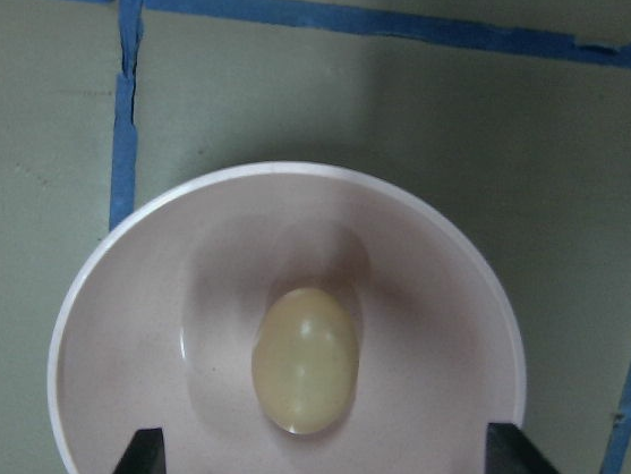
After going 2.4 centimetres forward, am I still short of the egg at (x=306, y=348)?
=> Yes
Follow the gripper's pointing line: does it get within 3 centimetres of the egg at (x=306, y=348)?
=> Yes
